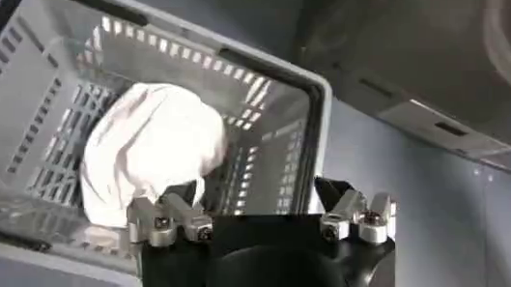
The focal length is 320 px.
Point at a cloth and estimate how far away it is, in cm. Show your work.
Pixel: (153, 144)
Edge pixels: (109, 226), (190, 91)
Span in pixels = √((190 - 109)² + (226 - 91)²) = 157 px
True span ≈ 26.3 cm
Depth = focal length · true span / span in pixels = 320 · 26.3 / 157 = 53.6 cm
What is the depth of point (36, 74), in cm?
49.7
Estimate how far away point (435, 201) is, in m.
0.774
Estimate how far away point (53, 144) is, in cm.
56.2
